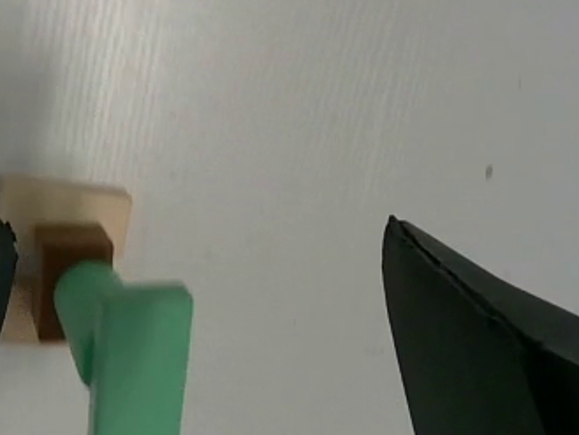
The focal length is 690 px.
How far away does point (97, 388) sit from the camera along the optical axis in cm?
22.5

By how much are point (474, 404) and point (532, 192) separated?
1.213 feet

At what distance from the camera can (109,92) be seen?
1.027 feet

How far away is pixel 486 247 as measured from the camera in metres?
0.442

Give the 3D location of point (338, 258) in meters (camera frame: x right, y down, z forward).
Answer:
(0.027, 0.022, 0.396)

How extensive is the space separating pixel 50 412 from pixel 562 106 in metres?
0.346

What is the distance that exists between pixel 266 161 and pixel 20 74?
130mm

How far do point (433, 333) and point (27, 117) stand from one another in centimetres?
23.9

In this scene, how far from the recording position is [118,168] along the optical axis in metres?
0.325

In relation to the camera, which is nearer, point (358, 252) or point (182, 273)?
point (182, 273)

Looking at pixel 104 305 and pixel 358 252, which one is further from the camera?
pixel 358 252

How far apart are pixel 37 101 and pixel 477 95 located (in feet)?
0.812

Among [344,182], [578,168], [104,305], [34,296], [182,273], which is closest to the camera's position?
[104,305]

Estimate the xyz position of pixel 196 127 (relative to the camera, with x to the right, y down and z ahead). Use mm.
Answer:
(-46, -45, 337)

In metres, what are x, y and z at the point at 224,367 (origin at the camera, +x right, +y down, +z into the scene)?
(-0.036, 0.081, 0.384)

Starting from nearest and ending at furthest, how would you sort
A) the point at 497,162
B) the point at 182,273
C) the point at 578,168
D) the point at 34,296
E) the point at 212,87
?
the point at 34,296, the point at 212,87, the point at 182,273, the point at 497,162, the point at 578,168

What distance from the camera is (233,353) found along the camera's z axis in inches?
15.09

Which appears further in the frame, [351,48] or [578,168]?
[578,168]

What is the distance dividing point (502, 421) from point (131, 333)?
0.152m

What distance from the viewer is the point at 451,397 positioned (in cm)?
11.1

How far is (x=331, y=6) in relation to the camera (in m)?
0.350

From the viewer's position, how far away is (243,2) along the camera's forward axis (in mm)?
329

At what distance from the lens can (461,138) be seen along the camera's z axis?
41.0 cm
